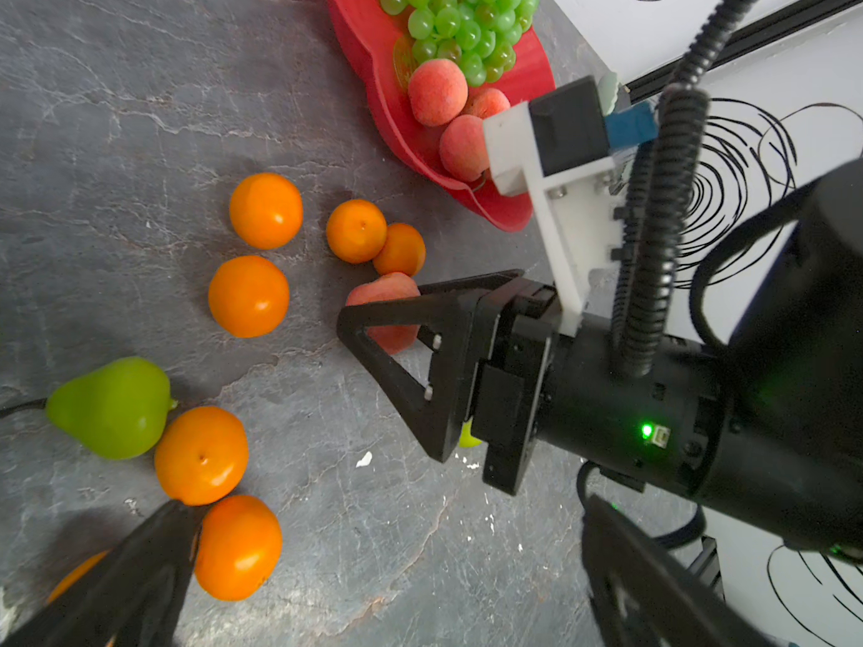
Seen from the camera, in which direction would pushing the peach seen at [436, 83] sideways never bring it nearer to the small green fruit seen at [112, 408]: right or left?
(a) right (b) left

a

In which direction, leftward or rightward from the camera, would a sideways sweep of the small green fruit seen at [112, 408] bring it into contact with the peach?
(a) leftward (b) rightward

b

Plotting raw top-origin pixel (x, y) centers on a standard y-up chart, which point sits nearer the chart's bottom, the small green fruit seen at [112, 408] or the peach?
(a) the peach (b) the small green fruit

a

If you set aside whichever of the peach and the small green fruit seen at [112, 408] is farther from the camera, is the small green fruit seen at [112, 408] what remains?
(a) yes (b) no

a

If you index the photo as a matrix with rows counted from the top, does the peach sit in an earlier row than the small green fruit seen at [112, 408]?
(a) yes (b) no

a

